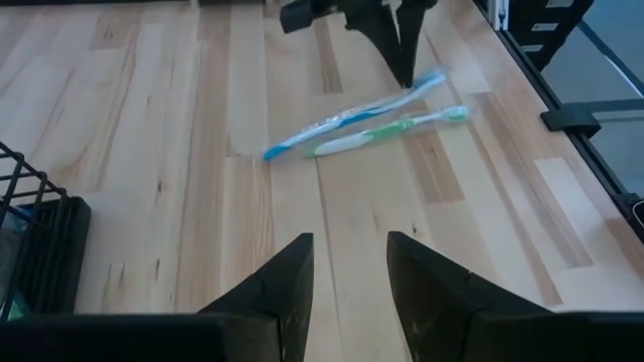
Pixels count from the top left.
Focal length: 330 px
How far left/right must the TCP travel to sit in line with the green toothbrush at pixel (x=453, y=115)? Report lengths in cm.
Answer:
Right by 13.2 centimeters.
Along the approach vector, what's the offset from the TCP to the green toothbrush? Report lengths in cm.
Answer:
26.8 centimeters.
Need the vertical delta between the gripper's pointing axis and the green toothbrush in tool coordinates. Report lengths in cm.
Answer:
Up by 0.4 centimeters.
